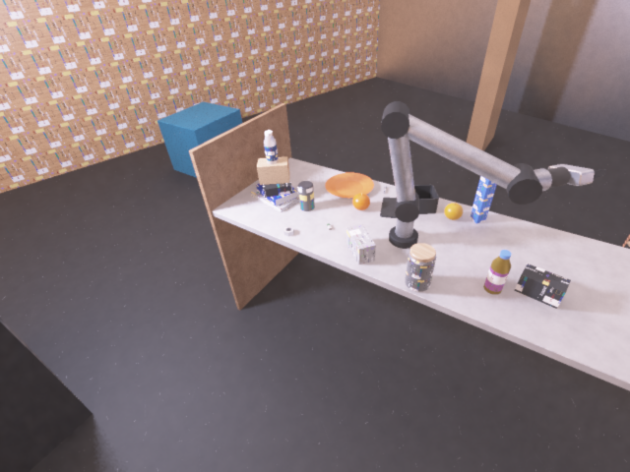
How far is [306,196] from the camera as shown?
150.1 centimetres

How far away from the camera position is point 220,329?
6.363 feet

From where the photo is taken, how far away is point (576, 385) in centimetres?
158.5

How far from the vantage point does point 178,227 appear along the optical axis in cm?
270.4

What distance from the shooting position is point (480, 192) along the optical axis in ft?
4.421

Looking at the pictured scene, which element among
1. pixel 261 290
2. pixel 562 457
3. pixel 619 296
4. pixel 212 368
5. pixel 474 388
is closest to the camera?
pixel 619 296

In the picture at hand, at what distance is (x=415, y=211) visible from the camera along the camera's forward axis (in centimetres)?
122.3

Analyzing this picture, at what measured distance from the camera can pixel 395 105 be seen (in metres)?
1.064

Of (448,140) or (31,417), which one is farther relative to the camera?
(31,417)

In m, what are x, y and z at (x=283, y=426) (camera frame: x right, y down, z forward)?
(-0.138, 0.824, 1.526)

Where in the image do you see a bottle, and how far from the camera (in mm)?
(271,148), 1483 mm

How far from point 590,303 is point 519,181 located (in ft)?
1.556

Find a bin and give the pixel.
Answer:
(427,204)

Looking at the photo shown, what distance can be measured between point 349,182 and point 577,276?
974mm

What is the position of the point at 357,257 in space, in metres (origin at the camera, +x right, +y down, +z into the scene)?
(0.154, 0.076, 1.267)

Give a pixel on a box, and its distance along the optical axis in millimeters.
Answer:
(542, 285), 1065 millimeters

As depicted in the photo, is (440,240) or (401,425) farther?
(401,425)

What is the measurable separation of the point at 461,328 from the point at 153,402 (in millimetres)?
1563

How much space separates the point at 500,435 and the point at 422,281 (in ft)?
2.806

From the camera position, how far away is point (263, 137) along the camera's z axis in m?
1.732
